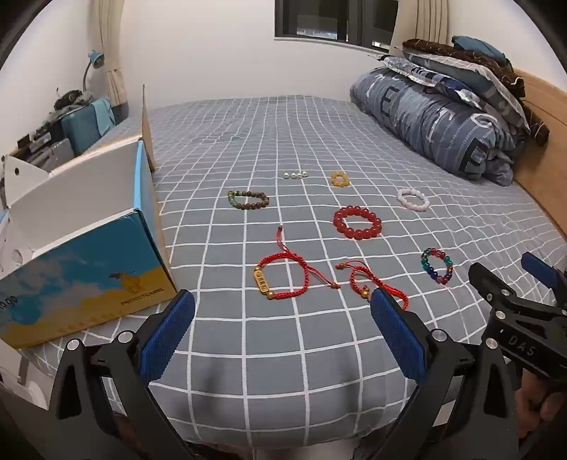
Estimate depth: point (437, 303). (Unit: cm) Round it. I'd say 20 centimeters.
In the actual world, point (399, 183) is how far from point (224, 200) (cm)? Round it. About 37 centimeters apart.
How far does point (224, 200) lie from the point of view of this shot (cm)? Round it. Around 35 centimeters.
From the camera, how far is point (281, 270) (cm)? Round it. Around 24 centimeters.
